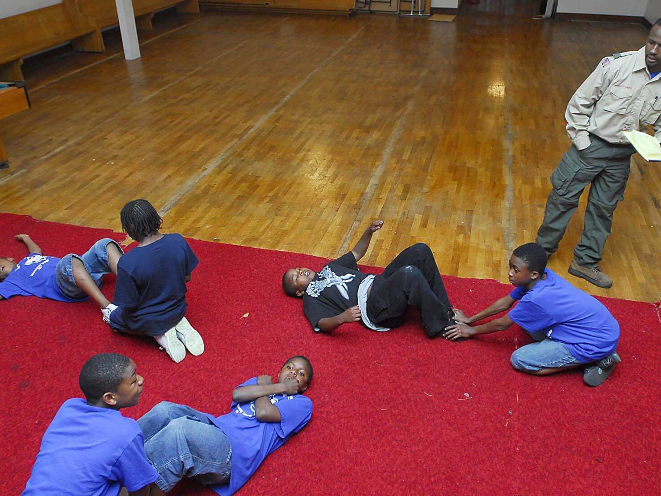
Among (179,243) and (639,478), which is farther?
(179,243)

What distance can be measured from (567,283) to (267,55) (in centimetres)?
691

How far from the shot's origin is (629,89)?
10.4 feet

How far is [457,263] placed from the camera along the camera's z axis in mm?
3769

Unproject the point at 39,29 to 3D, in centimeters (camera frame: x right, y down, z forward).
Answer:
(-378, -284, 743)

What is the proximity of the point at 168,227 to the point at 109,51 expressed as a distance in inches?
223

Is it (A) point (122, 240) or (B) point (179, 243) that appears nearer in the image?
(B) point (179, 243)

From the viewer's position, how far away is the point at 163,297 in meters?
2.91

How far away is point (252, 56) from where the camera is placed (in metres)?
8.53

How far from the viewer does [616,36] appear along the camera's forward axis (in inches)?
381

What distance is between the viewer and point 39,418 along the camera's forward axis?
262cm

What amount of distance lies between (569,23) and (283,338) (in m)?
10.3

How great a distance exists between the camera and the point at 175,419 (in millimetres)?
2223

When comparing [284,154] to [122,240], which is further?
[284,154]

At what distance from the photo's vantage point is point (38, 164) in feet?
17.1

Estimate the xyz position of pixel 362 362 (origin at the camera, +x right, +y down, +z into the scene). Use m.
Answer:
(0.17, 0.59, 2.93)

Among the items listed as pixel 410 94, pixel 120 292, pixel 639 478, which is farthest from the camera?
pixel 410 94

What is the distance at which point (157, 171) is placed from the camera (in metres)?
5.05

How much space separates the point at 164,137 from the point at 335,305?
3418mm

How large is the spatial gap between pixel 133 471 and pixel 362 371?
4.19ft

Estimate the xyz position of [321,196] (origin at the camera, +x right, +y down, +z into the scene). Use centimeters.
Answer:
(-7, -42, 465)

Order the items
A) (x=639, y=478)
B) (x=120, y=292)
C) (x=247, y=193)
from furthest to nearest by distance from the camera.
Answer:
1. (x=247, y=193)
2. (x=120, y=292)
3. (x=639, y=478)

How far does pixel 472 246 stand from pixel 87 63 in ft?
21.7
